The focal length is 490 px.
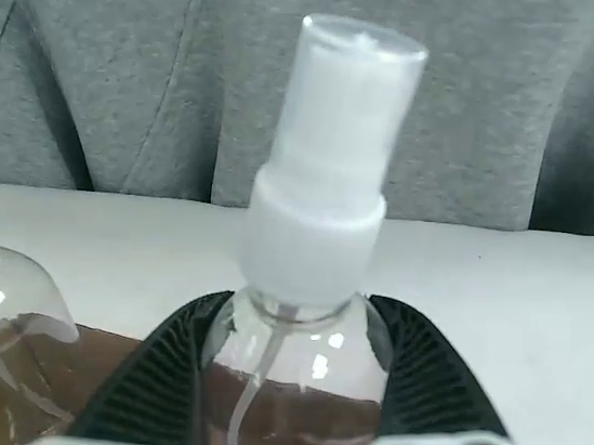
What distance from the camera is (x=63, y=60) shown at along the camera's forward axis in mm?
279

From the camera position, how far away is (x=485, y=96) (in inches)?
9.21

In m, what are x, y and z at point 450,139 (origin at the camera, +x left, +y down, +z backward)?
(-0.079, -0.043, -0.252)

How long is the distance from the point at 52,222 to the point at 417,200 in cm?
23.3

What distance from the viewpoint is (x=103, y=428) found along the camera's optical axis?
0.266 feet

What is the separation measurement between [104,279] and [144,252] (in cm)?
2.9

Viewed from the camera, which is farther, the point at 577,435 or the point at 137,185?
the point at 137,185

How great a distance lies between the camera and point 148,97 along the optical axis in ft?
0.92

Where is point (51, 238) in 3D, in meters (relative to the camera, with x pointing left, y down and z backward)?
(0.154, 0.010, -0.308)

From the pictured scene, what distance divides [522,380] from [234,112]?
0.648 feet

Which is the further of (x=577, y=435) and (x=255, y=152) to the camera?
(x=255, y=152)

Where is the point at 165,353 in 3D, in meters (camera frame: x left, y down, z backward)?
(0.027, 0.027, -0.099)

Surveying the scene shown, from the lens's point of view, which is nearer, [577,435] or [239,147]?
[577,435]

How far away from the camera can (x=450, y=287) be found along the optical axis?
26.7 cm

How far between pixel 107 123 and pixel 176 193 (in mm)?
61

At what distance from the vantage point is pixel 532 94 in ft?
0.76

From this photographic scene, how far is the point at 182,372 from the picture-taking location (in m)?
0.10

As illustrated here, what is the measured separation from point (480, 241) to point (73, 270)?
0.791 feet

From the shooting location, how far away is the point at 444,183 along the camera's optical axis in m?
0.28

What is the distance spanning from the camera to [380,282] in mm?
272

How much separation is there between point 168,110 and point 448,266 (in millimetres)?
185
